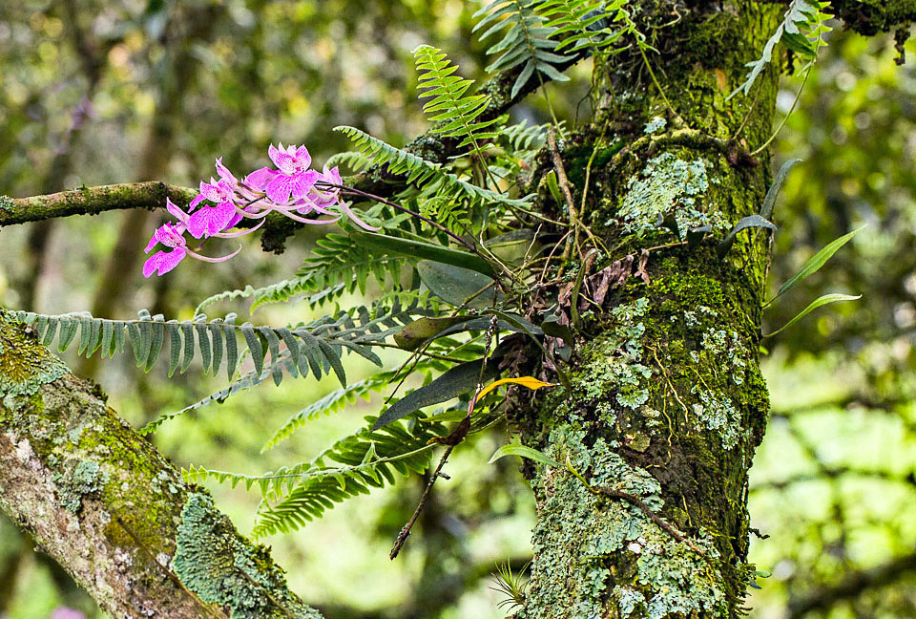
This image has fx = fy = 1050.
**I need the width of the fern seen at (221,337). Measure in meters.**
around 0.043 meters

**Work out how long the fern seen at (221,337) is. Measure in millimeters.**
around 279 millimeters

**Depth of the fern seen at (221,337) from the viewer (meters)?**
around 0.758 meters

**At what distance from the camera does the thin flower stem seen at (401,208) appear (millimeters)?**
around 708 millimeters

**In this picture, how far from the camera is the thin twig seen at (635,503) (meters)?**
around 0.651 meters

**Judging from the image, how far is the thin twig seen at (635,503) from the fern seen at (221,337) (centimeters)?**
around 31.6 centimeters

